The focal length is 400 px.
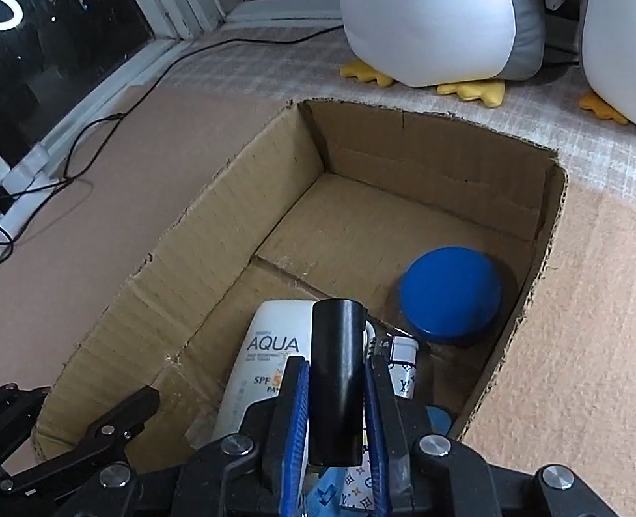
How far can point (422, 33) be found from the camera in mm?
257

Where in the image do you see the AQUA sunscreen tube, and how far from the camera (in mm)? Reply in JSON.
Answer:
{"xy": [267, 366], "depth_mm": 184}

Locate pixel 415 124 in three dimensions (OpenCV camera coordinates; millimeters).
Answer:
(52, -72, 203)

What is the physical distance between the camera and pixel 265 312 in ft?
0.699

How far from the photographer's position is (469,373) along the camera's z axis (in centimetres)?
17.6

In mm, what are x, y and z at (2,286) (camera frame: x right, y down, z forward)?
(-373, 31, 365)

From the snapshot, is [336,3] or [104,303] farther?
[336,3]

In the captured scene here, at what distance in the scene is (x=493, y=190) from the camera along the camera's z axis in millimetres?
200

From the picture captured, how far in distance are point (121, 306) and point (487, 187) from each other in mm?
207

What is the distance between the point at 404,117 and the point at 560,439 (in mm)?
183

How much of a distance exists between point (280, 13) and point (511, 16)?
357mm

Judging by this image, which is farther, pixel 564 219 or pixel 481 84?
pixel 481 84

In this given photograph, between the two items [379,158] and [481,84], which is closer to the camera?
[379,158]

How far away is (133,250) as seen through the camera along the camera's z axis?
0.311m

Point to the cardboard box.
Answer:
[541,228]

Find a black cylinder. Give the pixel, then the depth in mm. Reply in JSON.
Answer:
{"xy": [336, 385], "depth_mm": 114}

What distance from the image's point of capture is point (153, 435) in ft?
0.682

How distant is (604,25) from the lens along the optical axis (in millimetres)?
187

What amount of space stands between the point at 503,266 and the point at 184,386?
19.3cm

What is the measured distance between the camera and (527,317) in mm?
188
